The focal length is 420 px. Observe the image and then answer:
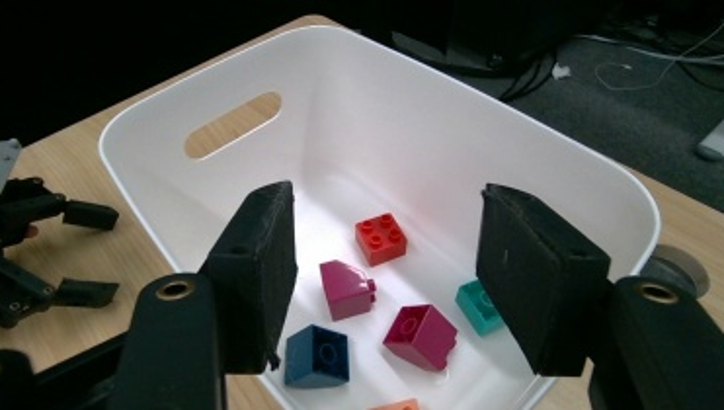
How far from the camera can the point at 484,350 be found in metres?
0.294

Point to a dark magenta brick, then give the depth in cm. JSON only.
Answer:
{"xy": [420, 336], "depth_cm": 27.1}

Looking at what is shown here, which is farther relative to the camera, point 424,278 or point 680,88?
point 680,88

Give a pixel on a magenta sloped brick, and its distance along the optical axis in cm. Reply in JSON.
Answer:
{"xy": [348, 289], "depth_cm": 29.0}

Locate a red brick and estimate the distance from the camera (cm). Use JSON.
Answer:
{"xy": [381, 239], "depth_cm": 32.9}

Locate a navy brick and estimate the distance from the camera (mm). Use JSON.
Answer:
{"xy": [321, 354], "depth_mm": 270}

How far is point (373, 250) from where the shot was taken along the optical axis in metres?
0.326

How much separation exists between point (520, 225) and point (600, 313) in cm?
2.1

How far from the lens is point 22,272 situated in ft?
0.950

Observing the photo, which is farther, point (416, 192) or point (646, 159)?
point (646, 159)

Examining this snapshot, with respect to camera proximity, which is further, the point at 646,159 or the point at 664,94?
the point at 664,94

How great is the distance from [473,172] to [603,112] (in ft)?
4.747

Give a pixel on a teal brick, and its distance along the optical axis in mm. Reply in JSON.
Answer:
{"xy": [477, 309], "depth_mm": 288}

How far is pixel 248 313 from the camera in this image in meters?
0.076

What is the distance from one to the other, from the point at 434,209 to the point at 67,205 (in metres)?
0.309

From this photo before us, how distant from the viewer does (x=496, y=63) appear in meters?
1.637

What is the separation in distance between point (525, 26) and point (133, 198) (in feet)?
5.183

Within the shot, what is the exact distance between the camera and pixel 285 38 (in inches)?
11.92

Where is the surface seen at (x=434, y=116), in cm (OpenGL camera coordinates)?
(4.7, 5.8, -28.0)

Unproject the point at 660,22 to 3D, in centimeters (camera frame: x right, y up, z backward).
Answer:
(126.1, 77.2, -180.8)

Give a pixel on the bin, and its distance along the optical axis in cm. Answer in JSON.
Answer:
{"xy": [408, 106], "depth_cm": 29.3}

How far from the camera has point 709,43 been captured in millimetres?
1688

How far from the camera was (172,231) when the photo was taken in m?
0.283
